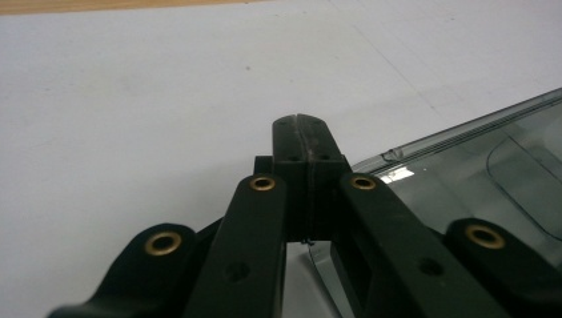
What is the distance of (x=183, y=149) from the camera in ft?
0.494

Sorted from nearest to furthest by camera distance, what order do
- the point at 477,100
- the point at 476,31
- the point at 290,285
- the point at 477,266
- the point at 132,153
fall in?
the point at 477,266 < the point at 290,285 < the point at 132,153 < the point at 477,100 < the point at 476,31

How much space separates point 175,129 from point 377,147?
0.380 feet

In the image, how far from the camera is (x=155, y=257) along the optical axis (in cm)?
5.7

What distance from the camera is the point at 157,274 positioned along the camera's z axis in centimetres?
5.3

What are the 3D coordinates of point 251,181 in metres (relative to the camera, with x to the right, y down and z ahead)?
(-0.008, 0.006, 0.079)

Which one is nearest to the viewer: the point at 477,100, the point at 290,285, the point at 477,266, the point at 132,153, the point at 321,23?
the point at 477,266

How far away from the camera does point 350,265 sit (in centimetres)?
7.5

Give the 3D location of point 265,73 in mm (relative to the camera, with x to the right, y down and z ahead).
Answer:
(-10, -58, 196)

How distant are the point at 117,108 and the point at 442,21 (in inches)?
11.67

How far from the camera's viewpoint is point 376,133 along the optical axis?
0.583 feet

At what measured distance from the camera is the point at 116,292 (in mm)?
49

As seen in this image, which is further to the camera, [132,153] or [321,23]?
[321,23]

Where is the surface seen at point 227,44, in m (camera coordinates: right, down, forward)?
(-0.039, -0.083, 0.208)

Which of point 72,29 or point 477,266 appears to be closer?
point 477,266

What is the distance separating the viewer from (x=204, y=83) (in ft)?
0.597

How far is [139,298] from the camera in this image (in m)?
0.048

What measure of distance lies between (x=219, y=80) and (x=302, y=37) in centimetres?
8.4

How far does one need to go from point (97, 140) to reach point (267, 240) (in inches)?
5.07

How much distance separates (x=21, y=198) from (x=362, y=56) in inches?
8.84

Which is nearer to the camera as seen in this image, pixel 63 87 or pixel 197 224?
pixel 197 224

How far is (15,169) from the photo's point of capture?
0.131m

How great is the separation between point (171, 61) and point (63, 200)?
0.347 ft
